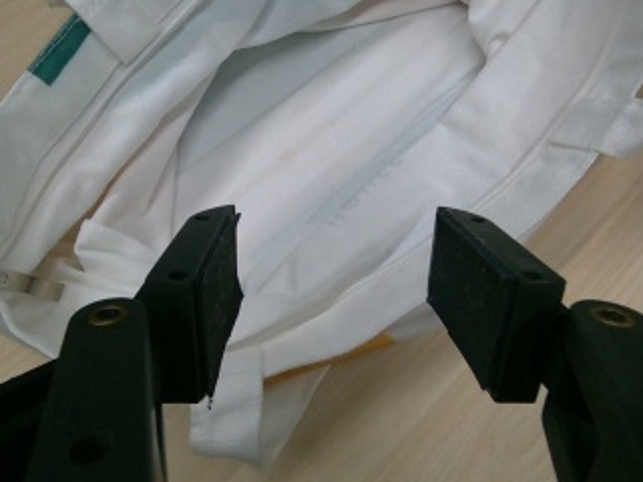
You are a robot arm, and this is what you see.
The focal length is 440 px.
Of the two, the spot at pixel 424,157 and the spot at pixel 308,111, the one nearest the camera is the spot at pixel 424,157.
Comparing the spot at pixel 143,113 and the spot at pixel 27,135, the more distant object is the spot at pixel 143,113.
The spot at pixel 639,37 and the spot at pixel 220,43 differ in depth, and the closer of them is the spot at pixel 639,37.
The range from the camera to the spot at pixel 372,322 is 6.6 inches.
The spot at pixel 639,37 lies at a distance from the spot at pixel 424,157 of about 3.8 inches.
